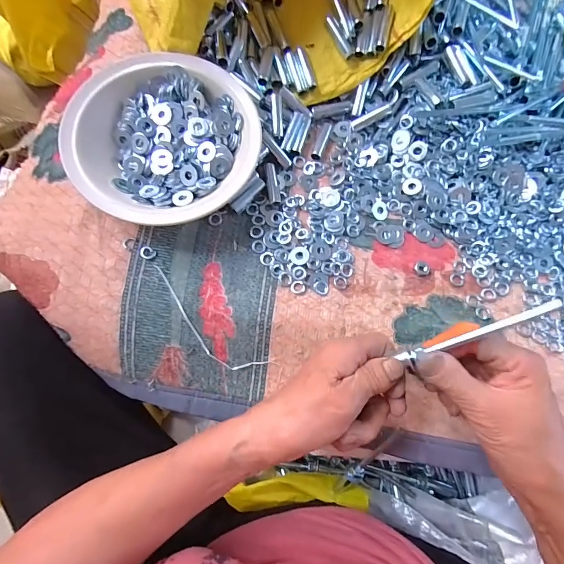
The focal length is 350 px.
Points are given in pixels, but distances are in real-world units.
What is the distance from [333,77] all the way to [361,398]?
31.6cm

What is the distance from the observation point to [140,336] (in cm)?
32.9

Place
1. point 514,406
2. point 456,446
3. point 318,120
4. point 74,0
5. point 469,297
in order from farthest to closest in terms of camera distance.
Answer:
point 74,0 → point 318,120 → point 469,297 → point 456,446 → point 514,406

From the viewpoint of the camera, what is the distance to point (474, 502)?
385 mm

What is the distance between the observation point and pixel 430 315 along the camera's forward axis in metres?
0.332

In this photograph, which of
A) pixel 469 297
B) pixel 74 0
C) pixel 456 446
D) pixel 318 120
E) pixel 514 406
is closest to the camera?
pixel 514 406

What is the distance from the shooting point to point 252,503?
351 mm

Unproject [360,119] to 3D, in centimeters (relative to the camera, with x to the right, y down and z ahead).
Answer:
(8.3, -17.2, 37.5)

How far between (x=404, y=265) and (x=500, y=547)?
0.300 metres

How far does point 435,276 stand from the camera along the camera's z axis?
0.347m

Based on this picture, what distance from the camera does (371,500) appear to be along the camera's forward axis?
38.7 cm

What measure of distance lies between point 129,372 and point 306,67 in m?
0.351

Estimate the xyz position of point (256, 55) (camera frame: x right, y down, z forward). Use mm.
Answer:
(-27, -238, 373)

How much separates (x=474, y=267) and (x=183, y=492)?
31.7 cm

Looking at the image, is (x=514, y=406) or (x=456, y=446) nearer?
(x=514, y=406)

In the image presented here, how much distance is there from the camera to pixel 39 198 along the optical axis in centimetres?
35.2

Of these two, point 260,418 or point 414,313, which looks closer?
point 260,418

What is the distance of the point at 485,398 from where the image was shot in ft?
0.755

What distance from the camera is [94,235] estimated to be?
335 mm

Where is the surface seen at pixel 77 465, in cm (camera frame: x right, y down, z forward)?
(-21.0, 18.9, 36.4)

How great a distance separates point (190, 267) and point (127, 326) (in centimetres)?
7.9

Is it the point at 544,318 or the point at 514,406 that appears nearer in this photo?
the point at 514,406

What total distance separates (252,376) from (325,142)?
251mm
